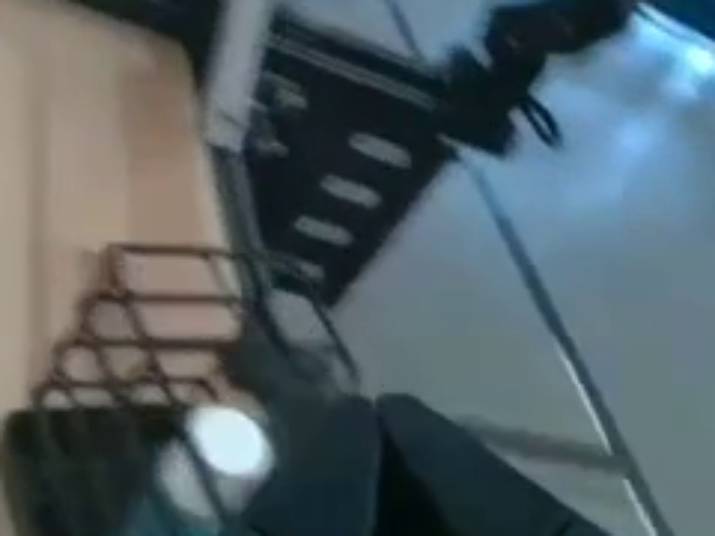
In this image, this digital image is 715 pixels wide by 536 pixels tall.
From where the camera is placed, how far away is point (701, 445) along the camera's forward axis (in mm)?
2442

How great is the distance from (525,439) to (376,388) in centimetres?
36.7

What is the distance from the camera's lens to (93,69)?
0.550 m

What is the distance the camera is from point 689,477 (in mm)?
2289

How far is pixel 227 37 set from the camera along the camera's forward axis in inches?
22.81

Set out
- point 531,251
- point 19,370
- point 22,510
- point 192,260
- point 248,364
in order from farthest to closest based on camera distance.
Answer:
point 531,251 > point 192,260 > point 248,364 > point 19,370 > point 22,510

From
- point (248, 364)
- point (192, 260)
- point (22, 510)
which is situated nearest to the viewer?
point (22, 510)

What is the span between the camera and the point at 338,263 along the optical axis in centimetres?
79.2

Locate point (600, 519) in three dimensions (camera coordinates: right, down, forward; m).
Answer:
(0.491, 0.514, 2.007)

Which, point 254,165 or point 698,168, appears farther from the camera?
point 698,168

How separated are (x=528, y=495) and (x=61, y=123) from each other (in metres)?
0.461

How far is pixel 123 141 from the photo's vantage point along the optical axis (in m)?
0.514

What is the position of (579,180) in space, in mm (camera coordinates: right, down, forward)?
(747, -300, 3342)

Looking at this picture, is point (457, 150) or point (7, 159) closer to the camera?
point (7, 159)

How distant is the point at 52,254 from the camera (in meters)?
0.422

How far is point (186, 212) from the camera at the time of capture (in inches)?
19.66

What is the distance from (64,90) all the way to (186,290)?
0.149 m

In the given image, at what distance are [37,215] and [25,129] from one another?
0.065 m

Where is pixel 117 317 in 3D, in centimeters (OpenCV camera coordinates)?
(-10.6, 2.1, 41.7)

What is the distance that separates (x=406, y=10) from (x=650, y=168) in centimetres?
112.8

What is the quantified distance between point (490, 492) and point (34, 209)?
1.292 ft

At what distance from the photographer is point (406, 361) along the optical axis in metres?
2.056

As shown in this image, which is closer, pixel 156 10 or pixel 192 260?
pixel 192 260
